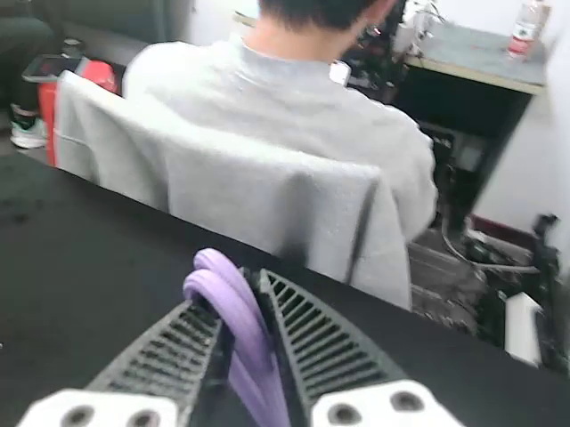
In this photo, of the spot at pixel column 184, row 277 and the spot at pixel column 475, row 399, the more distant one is the spot at pixel column 184, row 277.
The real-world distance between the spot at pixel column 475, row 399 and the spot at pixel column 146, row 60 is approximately 22.7 in.
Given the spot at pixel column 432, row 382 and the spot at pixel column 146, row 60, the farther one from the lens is the spot at pixel column 146, row 60.
